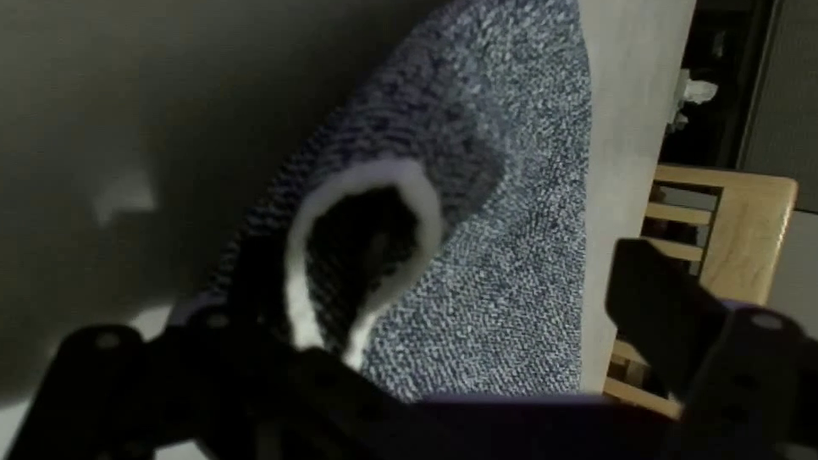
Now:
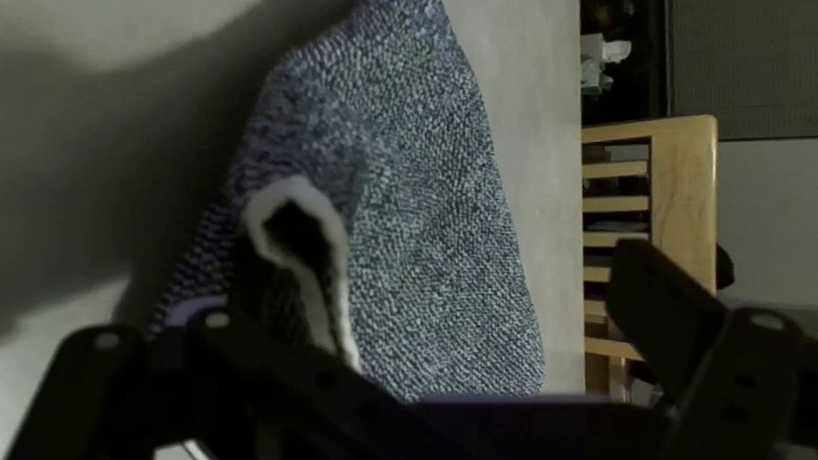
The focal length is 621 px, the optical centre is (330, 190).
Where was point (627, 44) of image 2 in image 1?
[712, 86]
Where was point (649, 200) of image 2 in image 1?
[703, 252]
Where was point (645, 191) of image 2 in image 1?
[702, 243]
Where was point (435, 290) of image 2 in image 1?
[493, 300]
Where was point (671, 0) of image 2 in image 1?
[771, 51]
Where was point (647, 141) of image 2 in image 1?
[717, 191]
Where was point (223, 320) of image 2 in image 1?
on the gripper
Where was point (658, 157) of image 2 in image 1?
[724, 211]
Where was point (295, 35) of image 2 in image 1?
out of view
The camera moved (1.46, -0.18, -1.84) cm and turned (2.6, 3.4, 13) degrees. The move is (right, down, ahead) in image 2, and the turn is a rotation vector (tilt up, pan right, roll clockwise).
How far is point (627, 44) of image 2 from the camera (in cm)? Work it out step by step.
Same point in image 1: (712, 86)
Lens distortion: small
Corrected for the turn = (712, 86) rotated by (-2.6, -3.4, -13) degrees = (632, 42)
Shift in x = 632 - 627 = 5 px, too small to triangulate
Depth by eye ≈ 271.7 cm
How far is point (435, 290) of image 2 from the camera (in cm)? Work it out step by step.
Same point in image 1: (493, 300)
Lens distortion: small
Corrected for the turn = (493, 300) rotated by (-2.6, -3.4, -13) degrees = (479, 292)
Shift in x = 479 - 435 = 44 px
Pixels from centre = 479 - 330 = 149 px
Depth = (focal length · move right - pixels from centre · move ahead) / shift = (621 · 1.46 - 149 · (-1.84)) / 44 = (906.66 - (-274.16)) / 44 = 1180.82 / 44 = 26.8 cm
